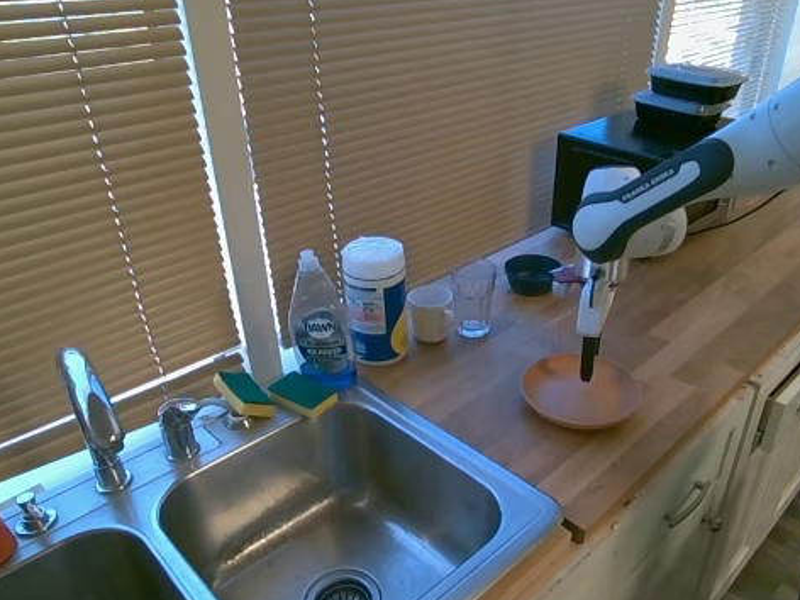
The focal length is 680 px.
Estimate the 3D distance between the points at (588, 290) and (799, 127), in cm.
36.8
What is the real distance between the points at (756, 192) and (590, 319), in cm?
30.4
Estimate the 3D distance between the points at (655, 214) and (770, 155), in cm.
14.8
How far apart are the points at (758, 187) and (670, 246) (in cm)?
19.2
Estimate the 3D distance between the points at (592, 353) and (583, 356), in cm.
1.6
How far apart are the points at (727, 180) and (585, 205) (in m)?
0.199
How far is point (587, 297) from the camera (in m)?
1.044
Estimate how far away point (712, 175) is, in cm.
81.5
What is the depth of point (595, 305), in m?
1.041
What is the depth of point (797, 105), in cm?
74.7
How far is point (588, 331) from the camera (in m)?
1.051
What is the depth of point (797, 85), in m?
0.757
